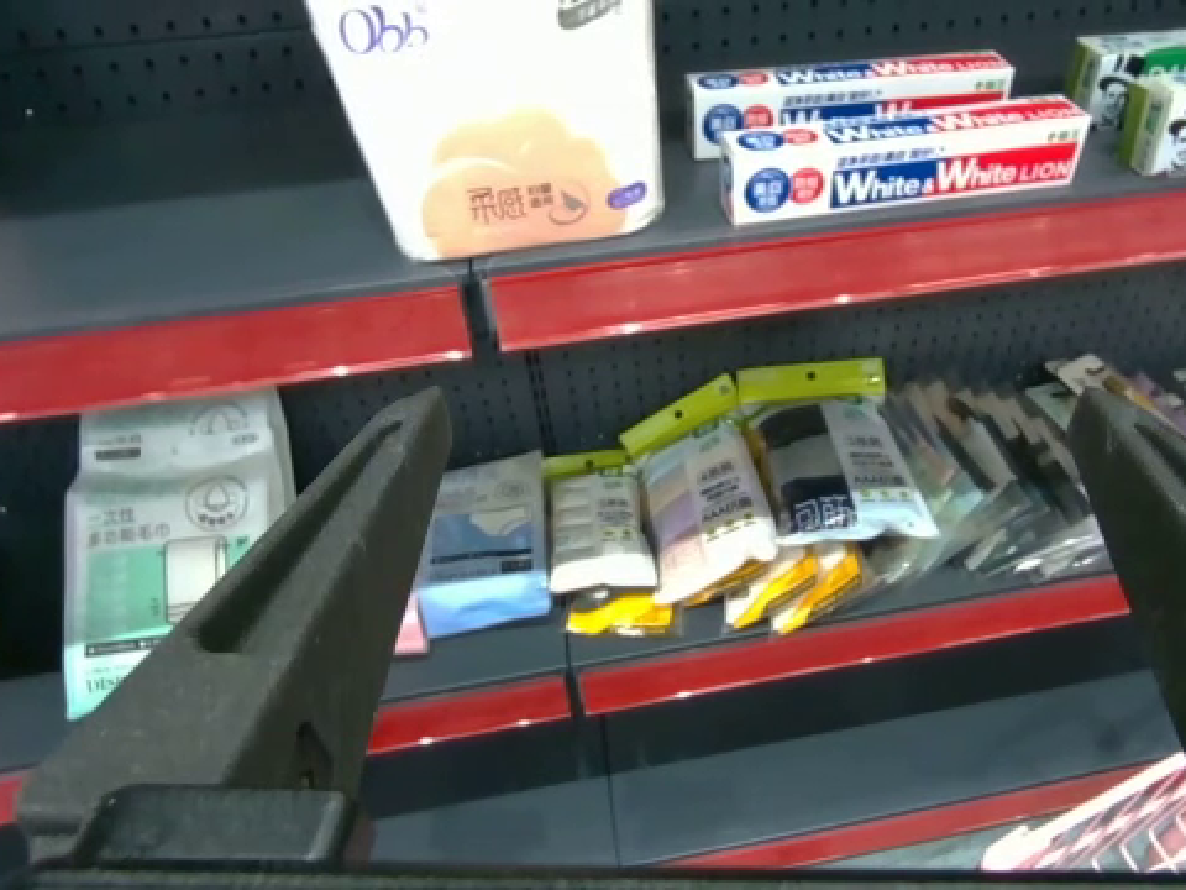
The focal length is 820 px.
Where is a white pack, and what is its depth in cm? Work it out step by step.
Pixel: (492, 87)
Edges: (353, 131), (657, 115)
Apparent size = √((657 − 353)² + (131 − 115)²) = 304 px
Physical size ≈ 15.4 cm
Distance = focal length × physical size ÷ apparent size = 820 × 15.4 ÷ 304 = 41.5 cm
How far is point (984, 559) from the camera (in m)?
0.775
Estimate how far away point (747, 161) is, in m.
0.439
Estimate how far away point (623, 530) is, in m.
0.804
